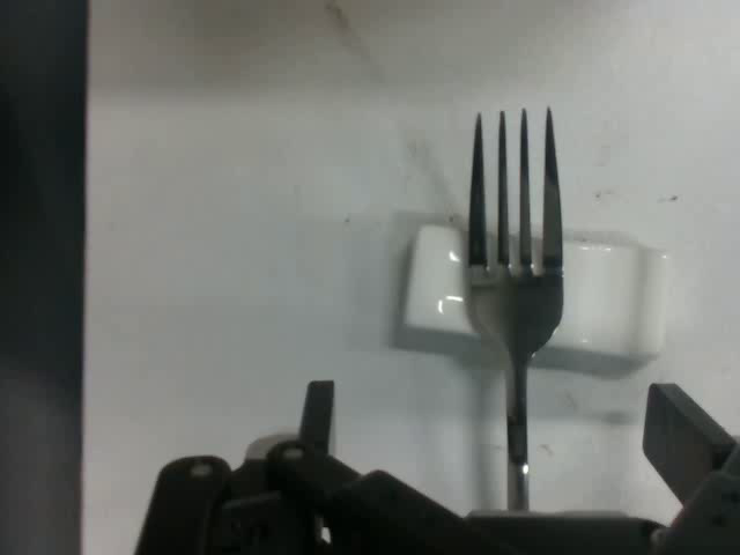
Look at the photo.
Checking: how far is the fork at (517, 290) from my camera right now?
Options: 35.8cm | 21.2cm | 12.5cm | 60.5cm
21.2cm
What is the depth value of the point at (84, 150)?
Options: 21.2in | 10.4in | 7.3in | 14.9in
10.4in
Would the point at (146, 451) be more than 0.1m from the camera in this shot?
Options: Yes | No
Yes
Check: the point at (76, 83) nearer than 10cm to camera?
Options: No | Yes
No
